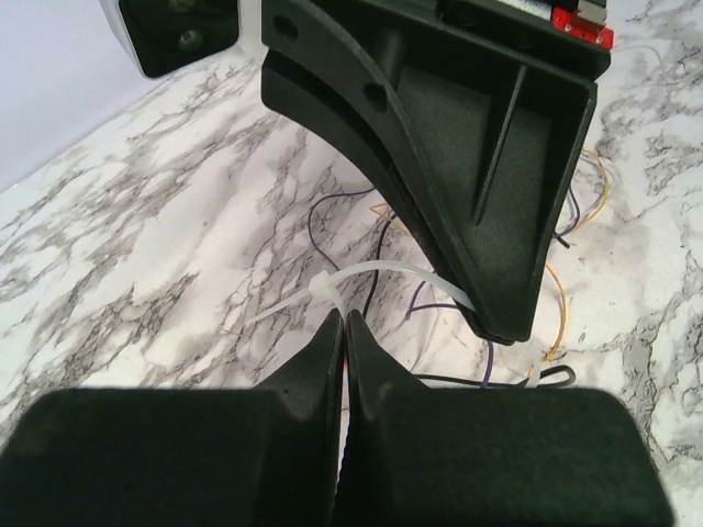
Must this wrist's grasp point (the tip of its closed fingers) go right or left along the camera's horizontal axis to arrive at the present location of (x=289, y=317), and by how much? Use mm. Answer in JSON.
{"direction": "left", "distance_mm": 37}

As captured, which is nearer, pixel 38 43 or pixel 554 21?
pixel 554 21

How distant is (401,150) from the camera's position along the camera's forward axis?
0.126m

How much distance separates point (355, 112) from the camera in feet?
0.464

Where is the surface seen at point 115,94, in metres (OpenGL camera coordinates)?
(-0.322, 0.233, -0.583)

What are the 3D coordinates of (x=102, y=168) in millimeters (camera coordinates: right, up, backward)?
(-278, 108, -477)

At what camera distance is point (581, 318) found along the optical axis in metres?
0.255

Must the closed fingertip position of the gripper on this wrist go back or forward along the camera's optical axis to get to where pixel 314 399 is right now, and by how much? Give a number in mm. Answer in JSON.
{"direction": "back", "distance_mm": 76}

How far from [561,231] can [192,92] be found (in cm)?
47.1

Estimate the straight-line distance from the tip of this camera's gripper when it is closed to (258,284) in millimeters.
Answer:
186

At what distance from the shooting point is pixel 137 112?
0.545 meters

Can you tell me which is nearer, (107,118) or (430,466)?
(430,466)

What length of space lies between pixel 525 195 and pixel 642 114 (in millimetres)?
308

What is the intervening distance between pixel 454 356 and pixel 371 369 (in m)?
0.179

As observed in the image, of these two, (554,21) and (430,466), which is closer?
(430,466)

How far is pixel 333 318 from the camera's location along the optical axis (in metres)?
0.136

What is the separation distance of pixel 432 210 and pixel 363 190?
244 millimetres

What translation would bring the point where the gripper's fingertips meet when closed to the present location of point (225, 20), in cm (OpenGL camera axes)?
(-4.0, 10.9, -0.9)

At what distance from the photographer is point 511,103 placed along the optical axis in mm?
125

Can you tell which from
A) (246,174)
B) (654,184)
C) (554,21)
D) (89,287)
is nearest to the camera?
(554,21)

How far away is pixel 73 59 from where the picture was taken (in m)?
0.534

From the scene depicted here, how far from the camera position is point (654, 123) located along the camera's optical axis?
342 millimetres

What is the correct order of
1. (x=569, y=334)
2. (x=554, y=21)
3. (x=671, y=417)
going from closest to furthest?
(x=554, y=21) → (x=671, y=417) → (x=569, y=334)

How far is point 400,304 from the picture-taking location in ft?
0.944

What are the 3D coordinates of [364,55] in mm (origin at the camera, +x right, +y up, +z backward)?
(4, 58, -118)

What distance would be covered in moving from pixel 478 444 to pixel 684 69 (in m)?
0.483

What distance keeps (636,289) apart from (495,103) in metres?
0.193
